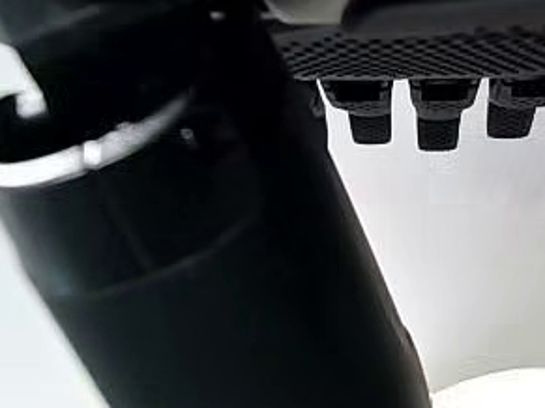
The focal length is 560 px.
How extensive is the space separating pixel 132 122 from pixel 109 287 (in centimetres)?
1.6

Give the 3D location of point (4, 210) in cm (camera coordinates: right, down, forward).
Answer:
(-2.4, 0.1, 5.9)

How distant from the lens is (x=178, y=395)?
0.211ft

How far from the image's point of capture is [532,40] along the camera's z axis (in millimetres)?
71

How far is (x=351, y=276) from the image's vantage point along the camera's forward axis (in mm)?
67

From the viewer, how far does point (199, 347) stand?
2.42 inches

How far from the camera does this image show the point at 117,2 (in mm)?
54

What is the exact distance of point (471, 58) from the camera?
0.08 m

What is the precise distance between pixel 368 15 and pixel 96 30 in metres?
0.03

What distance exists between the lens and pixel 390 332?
74 mm

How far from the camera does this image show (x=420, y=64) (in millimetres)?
86

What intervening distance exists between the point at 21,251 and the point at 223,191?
0.067 feet

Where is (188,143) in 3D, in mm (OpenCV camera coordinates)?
(-7, -6, 56)

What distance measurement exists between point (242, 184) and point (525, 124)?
0.357ft

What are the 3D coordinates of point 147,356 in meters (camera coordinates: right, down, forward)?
(-0.013, 0.016, 0.062)

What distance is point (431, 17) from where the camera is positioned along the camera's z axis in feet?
0.20

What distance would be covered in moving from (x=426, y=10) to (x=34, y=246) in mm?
44
